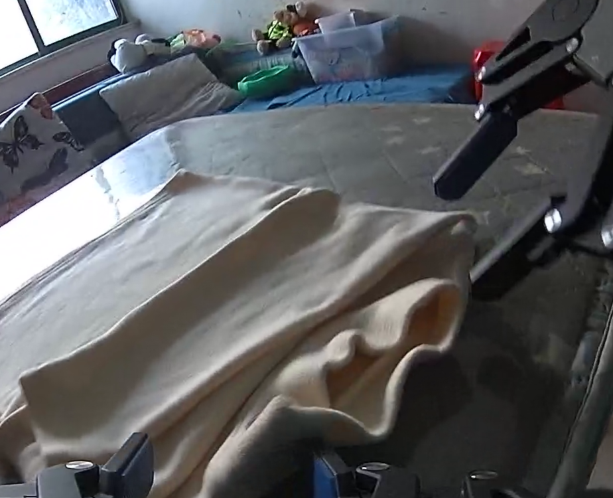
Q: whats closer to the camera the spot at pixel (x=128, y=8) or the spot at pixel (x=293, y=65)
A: The spot at pixel (x=293, y=65)
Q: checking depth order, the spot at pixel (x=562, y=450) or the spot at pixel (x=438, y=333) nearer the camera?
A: The spot at pixel (x=562, y=450)
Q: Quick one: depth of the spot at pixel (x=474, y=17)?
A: 1873 millimeters
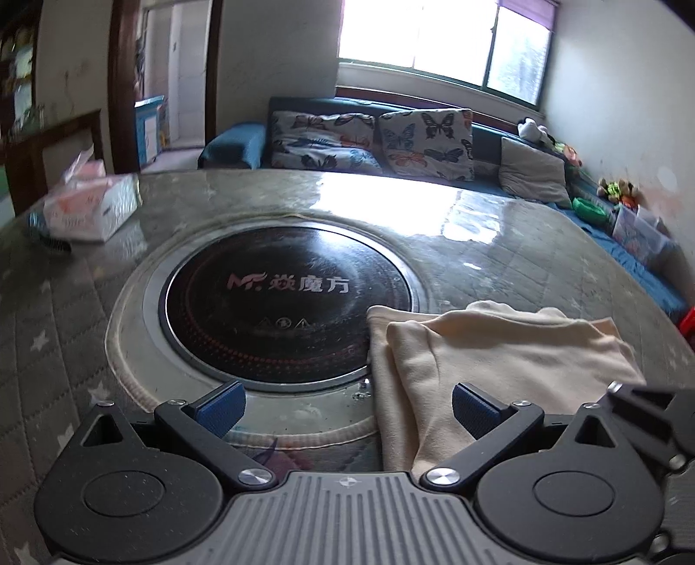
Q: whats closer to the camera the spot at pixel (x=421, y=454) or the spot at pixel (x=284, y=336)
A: The spot at pixel (x=421, y=454)
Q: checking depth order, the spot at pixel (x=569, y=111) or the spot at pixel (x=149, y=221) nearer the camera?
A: The spot at pixel (x=149, y=221)
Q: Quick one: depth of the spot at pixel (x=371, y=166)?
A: 1622 millimeters
